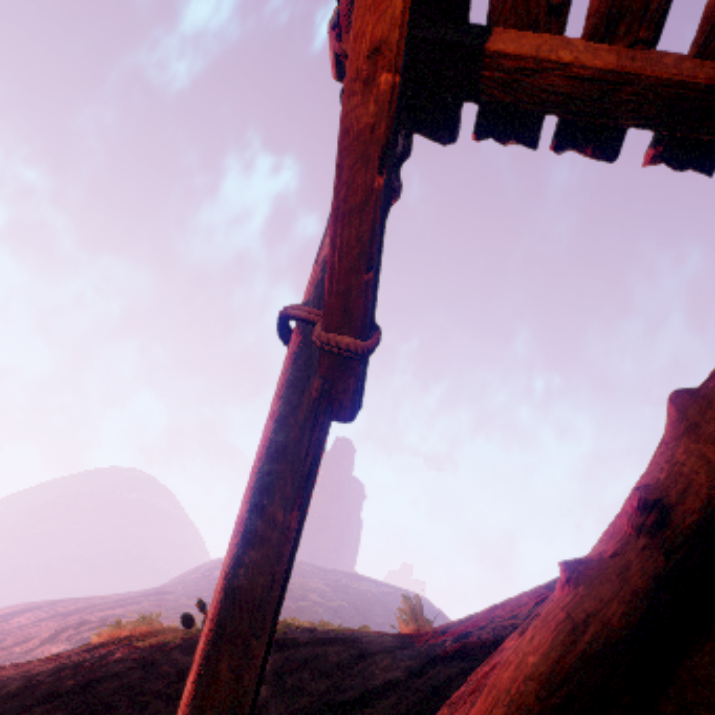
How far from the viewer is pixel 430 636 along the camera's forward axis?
532 centimetres

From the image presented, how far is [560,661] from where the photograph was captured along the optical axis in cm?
208

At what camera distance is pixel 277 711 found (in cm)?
438

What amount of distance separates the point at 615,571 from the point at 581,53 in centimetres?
218

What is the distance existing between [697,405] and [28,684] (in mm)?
5060

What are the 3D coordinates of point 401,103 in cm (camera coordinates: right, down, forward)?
(18, -94, 270)

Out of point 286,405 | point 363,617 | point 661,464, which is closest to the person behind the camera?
point 661,464

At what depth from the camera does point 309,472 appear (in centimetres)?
275

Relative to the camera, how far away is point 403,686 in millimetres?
4510

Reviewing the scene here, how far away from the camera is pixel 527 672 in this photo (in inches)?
83.0

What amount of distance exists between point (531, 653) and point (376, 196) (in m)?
1.78

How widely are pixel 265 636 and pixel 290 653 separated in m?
2.90

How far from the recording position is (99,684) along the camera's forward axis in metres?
4.85

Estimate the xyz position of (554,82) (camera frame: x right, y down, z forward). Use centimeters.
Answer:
(88, -118, 312)

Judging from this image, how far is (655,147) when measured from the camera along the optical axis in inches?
133

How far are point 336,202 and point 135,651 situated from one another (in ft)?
14.7

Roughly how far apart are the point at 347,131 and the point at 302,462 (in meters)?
1.28

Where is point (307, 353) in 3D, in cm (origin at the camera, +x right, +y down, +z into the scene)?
(-21, 0, 299)

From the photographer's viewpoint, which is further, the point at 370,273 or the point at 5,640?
the point at 5,640

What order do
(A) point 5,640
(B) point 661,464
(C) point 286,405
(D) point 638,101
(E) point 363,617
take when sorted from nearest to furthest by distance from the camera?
(B) point 661,464 < (C) point 286,405 < (D) point 638,101 < (A) point 5,640 < (E) point 363,617

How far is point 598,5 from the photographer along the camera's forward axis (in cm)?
296

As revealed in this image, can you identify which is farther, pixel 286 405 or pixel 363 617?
pixel 363 617
